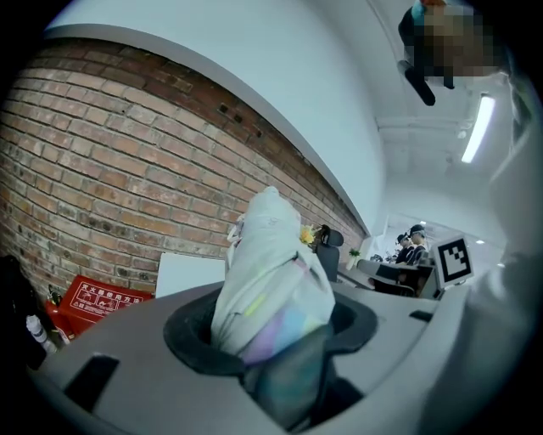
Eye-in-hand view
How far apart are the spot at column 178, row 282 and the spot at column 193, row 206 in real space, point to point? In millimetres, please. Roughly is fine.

284 millimetres

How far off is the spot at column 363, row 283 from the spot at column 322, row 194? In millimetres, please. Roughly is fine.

991 millimetres

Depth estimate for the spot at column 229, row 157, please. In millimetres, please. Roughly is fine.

499 millimetres

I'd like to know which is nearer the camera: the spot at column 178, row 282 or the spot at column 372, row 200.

The spot at column 178, row 282

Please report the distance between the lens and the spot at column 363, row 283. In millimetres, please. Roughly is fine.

1046 millimetres

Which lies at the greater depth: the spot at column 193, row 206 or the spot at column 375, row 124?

The spot at column 375, row 124

